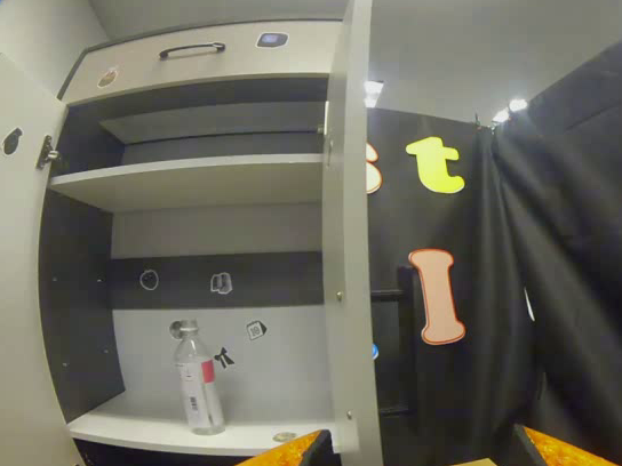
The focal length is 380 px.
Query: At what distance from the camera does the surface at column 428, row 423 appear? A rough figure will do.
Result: 81 cm
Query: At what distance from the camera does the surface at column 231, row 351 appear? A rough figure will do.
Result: 64 cm
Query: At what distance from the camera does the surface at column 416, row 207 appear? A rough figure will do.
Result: 104 cm
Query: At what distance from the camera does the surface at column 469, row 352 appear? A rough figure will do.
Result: 90 cm
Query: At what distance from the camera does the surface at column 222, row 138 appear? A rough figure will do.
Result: 70 cm
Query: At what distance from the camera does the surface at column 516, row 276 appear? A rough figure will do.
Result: 96 cm
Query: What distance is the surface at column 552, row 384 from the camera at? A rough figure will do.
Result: 77 cm
